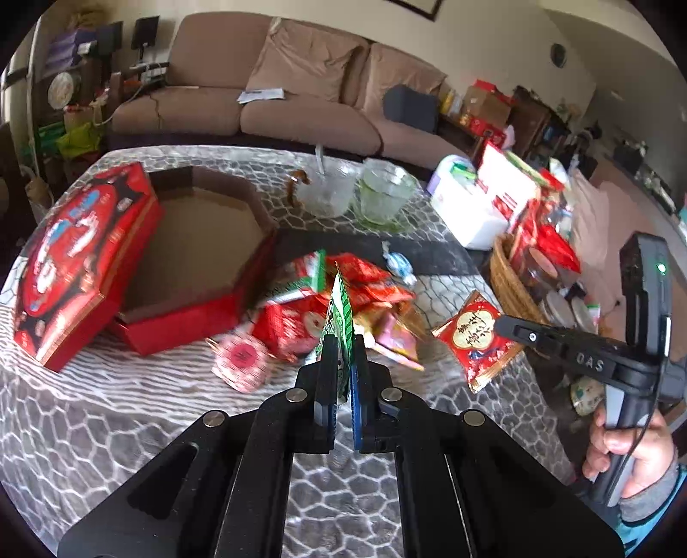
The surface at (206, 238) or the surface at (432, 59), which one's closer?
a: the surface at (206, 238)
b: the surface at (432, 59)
a
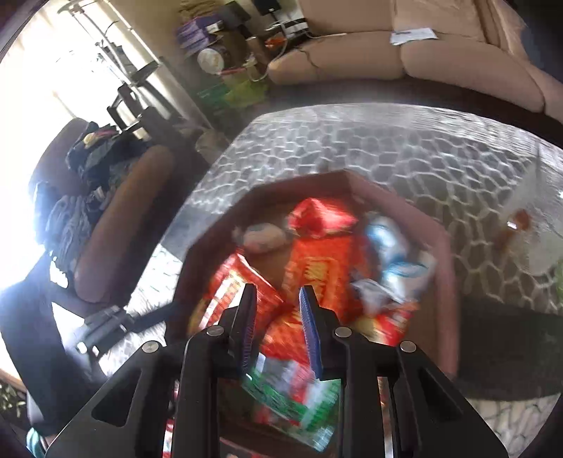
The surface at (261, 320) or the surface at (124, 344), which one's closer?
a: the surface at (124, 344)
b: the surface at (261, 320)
b
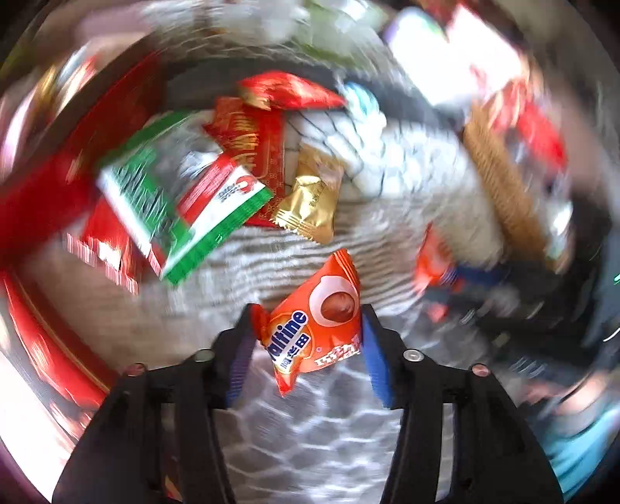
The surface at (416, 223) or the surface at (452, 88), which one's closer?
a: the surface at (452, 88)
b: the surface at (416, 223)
b
